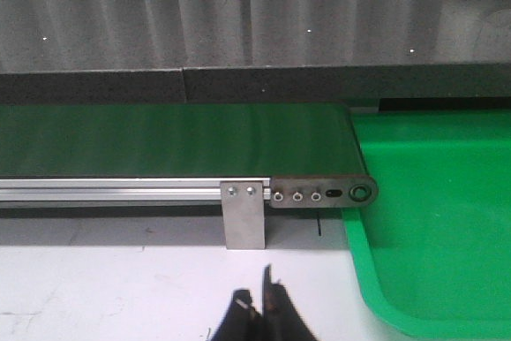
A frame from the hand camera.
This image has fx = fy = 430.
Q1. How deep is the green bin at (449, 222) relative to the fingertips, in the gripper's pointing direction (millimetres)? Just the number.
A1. 259

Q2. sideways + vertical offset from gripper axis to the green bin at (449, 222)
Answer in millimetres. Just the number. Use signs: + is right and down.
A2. 170, 82

